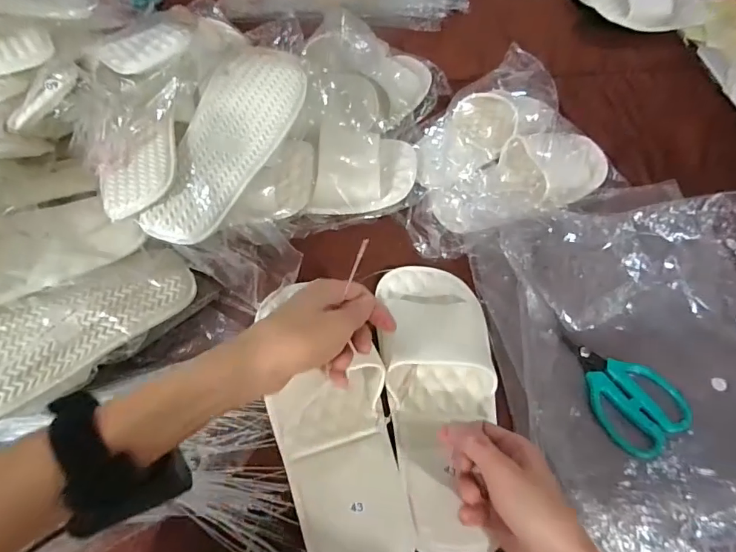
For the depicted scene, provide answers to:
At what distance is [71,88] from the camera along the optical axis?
0.423 meters

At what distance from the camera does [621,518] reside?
39.2 cm

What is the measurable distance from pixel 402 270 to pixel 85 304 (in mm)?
315

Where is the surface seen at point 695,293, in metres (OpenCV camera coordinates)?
(0.352, 0.019, 0.496)

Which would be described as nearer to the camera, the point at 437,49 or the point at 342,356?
the point at 342,356

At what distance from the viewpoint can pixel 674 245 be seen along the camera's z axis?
1.641ft

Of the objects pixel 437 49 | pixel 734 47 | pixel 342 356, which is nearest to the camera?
pixel 342 356

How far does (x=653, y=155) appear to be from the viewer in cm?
63.9

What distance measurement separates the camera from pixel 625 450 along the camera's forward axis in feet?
1.382

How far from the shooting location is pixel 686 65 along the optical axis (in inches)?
29.47

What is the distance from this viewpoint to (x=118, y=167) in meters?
0.419

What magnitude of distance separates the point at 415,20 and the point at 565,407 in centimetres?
66.3

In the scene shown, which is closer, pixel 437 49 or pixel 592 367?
pixel 592 367

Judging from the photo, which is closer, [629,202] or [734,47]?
[629,202]

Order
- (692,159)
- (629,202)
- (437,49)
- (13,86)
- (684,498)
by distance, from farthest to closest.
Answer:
(437,49), (692,159), (629,202), (13,86), (684,498)

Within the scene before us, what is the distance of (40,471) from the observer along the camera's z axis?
0.220 metres

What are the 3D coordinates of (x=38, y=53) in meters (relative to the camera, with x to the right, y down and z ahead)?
(-0.330, -0.223, 0.448)

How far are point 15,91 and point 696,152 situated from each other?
0.827 metres

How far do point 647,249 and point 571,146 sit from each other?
16.3 cm

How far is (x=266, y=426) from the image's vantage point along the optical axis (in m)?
0.422

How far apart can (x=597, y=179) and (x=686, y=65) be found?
363 millimetres

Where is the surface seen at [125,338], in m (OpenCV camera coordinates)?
(-0.216, 0.056, 0.400)

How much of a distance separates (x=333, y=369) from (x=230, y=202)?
0.589 ft
